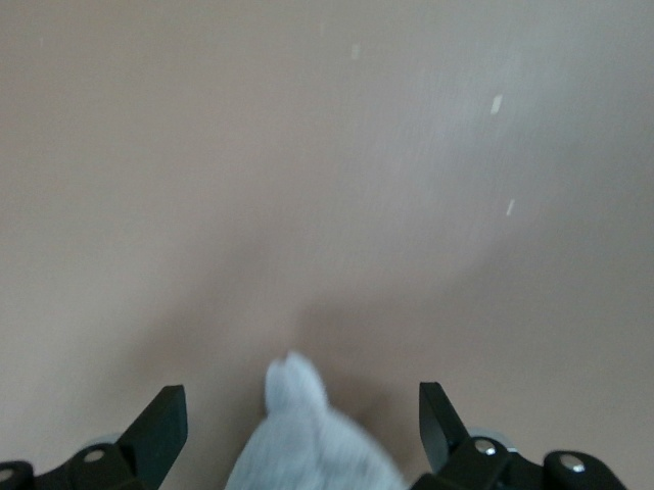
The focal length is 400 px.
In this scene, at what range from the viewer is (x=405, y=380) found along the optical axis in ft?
0.701

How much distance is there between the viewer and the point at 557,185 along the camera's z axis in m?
0.213

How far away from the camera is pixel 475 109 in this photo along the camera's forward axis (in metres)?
0.220

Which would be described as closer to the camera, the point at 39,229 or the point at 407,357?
the point at 407,357

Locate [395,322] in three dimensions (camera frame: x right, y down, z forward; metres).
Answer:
(0.036, 0.041, 0.217)

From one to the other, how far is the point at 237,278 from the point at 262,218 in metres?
0.037

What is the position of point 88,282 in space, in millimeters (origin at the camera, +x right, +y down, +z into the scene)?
(-145, 22, 237)

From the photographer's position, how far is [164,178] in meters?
0.236

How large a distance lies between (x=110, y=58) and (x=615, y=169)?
0.302 meters

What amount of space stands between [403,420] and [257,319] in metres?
0.097

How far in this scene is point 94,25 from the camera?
0.247 m

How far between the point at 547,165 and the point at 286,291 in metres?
0.159

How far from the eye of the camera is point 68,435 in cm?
23.2

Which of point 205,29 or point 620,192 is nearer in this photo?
point 620,192

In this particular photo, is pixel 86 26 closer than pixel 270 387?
No

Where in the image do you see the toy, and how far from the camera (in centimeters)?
(307, 448), 17.2 centimeters

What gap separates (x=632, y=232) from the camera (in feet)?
0.681

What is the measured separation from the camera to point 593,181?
0.211 metres
